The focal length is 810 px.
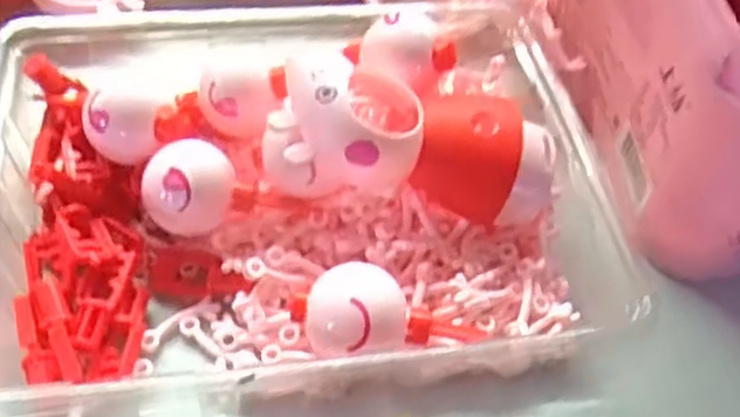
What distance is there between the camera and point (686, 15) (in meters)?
0.283

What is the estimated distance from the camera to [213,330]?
29.0 cm

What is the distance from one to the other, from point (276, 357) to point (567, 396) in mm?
105

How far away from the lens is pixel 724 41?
0.260m

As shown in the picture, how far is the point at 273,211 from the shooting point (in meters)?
0.305

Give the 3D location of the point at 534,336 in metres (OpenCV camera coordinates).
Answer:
(0.058, 0.045, 0.286)

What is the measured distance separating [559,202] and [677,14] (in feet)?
0.260

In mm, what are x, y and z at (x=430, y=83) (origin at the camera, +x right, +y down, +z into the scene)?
(23, -48, 312)

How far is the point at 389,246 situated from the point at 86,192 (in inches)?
4.52

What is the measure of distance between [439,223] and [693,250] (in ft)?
0.326

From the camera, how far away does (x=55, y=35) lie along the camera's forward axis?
322 mm

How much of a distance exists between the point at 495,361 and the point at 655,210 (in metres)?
0.093

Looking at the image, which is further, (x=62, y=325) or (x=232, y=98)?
(x=232, y=98)

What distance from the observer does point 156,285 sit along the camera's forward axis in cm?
30.0

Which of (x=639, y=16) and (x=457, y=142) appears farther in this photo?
(x=639, y=16)

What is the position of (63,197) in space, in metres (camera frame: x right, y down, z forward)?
(-0.113, -0.004, 0.297)

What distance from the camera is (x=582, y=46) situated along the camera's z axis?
378 mm

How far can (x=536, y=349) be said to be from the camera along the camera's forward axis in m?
0.286

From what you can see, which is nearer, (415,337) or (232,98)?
(415,337)

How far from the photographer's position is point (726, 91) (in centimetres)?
26.0
